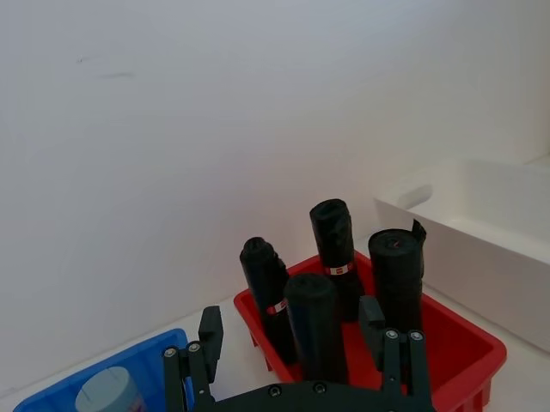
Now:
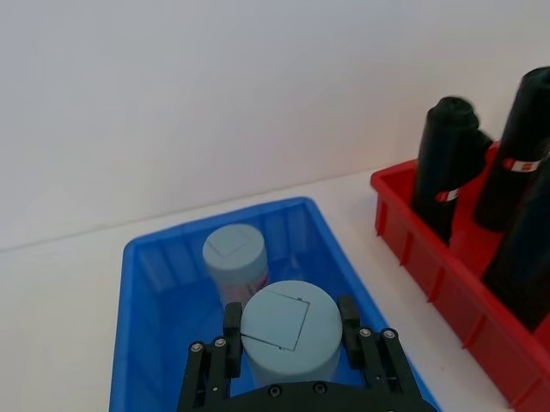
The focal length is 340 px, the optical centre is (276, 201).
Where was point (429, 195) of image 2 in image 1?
[263, 310]
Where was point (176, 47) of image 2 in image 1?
[64, 229]
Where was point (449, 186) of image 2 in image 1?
[274, 301]
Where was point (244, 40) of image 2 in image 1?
[120, 214]
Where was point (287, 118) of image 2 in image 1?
[171, 260]
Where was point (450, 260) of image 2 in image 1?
[277, 363]
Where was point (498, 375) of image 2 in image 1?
out of view
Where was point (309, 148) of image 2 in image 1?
[198, 278]
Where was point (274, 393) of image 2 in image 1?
on the gripper
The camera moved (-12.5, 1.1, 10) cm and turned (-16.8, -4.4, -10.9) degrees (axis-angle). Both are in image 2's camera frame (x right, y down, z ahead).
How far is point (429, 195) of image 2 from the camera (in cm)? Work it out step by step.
Match in image 1: (263, 310)
Lens distortion: small
With the camera's turn undone = (263, 310) rotated by (16.8, 4.4, 10.9) degrees = (279, 205)
Parallax in x = 279 − 429 = -150 px
Pixels from centre = 279 − 276 = 3 px
Depth = (focal length × move right − pixels from centre × move ahead) ÷ parallax = (340 × (-12.5) − 3 × 10) ÷ (-150) = (-4250 − 30) ÷ (-150) = -4280 ÷ (-150) = 28.5 cm
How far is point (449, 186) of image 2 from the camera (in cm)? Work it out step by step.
Match in image 1: (274, 301)
Lens distortion: small
With the camera's turn undone = (274, 301) rotated by (16.8, 4.4, 10.9) degrees = (291, 200)
Parallax in x = 291 − 449 = -158 px
Pixels from centre = 291 − 276 = 15 px
Depth = (focal length × move right − pixels from centre × move ahead) ÷ parallax = (340 × (-12.5) − 15 × 10) ÷ (-158) = (-4250 − 150) ÷ (-158) = -4400 ÷ (-158) = 27.8 cm
